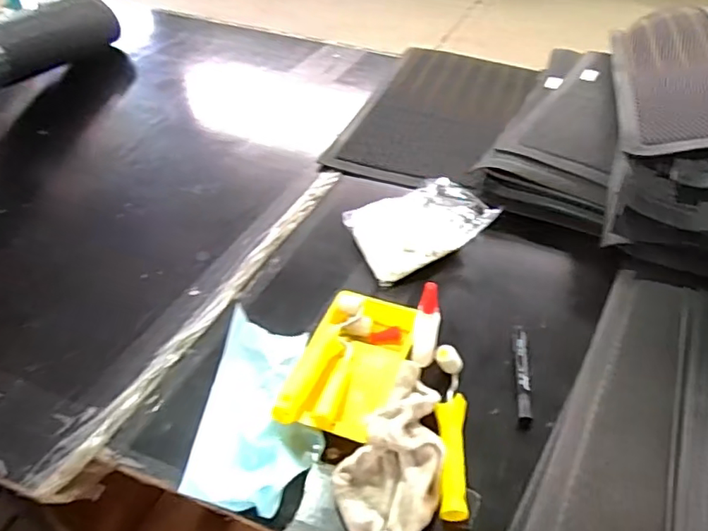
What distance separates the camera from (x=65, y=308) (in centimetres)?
78.5

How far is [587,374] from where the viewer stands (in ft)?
2.239

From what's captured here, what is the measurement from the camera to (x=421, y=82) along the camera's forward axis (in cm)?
131.0

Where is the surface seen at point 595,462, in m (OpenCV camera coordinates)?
(0.263, 0.214, 0.588)

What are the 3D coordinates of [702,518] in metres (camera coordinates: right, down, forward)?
(0.344, 0.251, 0.522)

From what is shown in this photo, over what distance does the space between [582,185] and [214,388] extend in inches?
25.92

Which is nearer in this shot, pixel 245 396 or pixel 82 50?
pixel 245 396

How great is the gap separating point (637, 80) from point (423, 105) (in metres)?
0.451

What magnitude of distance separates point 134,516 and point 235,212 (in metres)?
0.820

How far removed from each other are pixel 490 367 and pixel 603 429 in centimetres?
15.3

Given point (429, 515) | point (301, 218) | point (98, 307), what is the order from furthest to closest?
point (301, 218), point (98, 307), point (429, 515)

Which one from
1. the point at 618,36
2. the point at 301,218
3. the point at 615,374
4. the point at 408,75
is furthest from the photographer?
the point at 408,75

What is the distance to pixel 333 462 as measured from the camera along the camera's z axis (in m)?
0.621

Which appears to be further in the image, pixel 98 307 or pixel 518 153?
pixel 518 153

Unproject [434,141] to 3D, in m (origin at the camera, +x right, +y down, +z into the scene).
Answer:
(0.165, -0.255, 1.129)

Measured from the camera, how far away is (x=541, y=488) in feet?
1.863

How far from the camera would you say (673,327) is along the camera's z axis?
71.4cm

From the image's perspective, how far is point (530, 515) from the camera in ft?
1.790

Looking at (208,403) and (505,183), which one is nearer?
(208,403)

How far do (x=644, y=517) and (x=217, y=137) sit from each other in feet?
3.279

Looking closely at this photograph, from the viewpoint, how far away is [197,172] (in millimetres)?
1053

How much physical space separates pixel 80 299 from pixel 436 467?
1.694 ft

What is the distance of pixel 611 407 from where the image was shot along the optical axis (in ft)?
2.094
